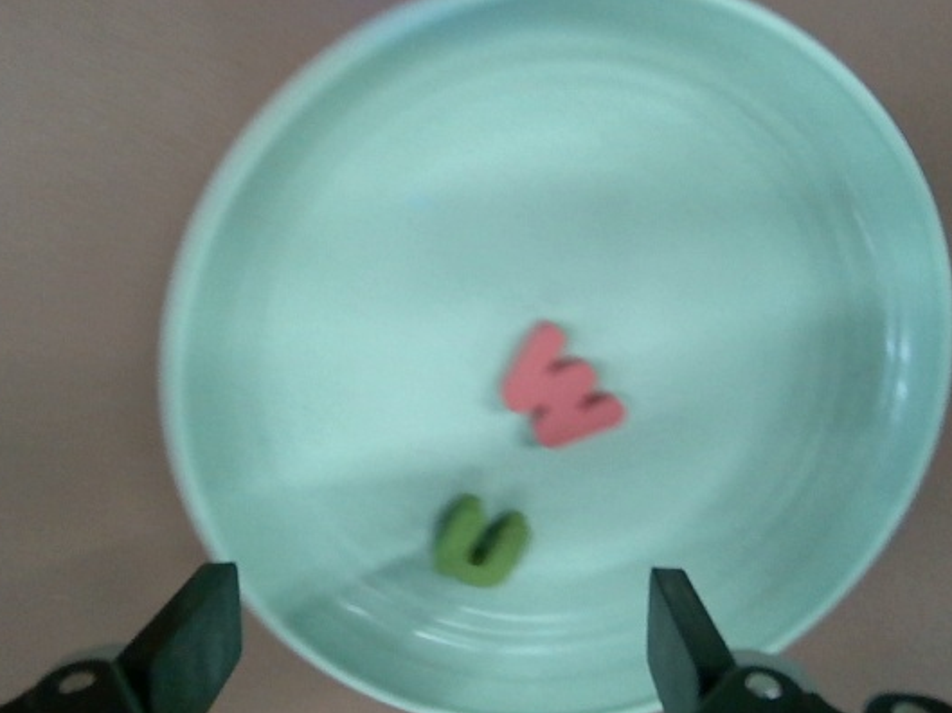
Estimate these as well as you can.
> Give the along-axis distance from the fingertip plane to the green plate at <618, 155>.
2.7 centimetres
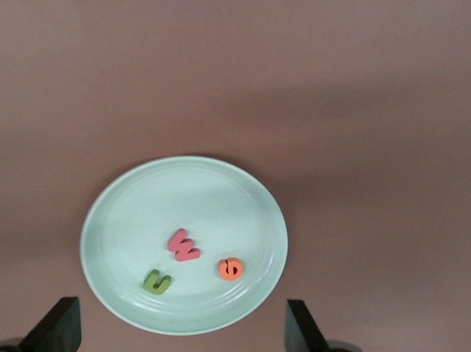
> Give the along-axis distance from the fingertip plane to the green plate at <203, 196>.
18.1 centimetres
